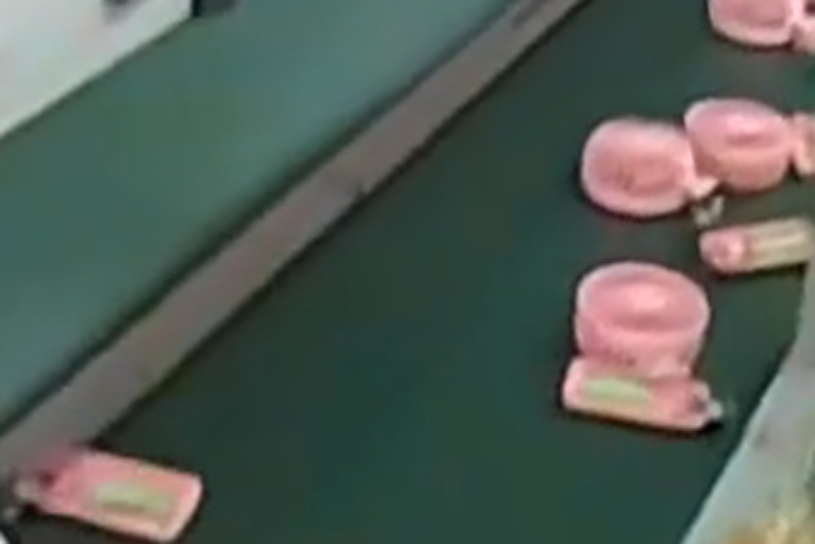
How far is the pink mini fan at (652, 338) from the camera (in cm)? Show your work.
Edges: (642, 263), (642, 429)
Physical size ≈ 11.5 cm
Apparent size = 429 - 263 = 166 px
Focal length ≈ 1890 px
Depth = focal length * physical size / apparent size = 1890 * 11.5 / 166 = 130.9 cm
